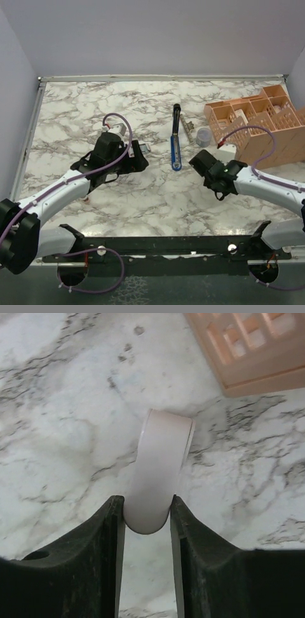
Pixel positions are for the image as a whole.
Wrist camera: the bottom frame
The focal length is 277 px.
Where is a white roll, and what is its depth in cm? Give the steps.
Pixel: (161, 465)
Edge pixels: (140, 533), (172, 414)
Size in pixels = √((172 - 140)² + (533 - 414)²) = 123 px
Real size ≈ 5.8 cm
Depth = focal length × real size / size in pixels = 277 × 5.8 / 123 = 13.1 cm
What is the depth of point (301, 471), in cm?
18.9
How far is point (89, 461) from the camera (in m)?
0.181
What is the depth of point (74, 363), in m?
0.168
